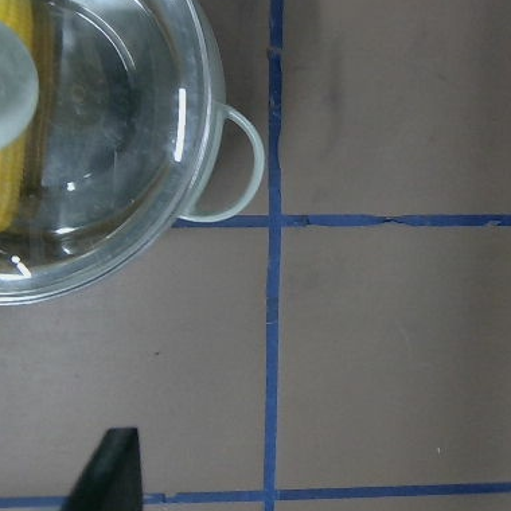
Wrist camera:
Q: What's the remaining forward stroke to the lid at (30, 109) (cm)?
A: 15.5 cm from the fingertips.
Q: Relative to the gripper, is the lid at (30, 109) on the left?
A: Yes
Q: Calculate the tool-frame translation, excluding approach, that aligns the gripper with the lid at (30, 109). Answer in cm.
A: Shift 13.5 cm to the left and 9.5 cm up.
